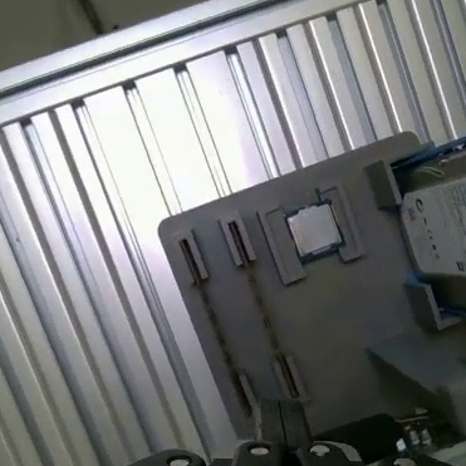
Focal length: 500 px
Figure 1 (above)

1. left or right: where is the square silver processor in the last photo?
right
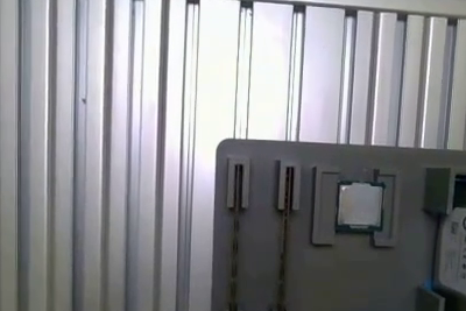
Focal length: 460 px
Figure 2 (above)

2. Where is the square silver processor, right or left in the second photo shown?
right
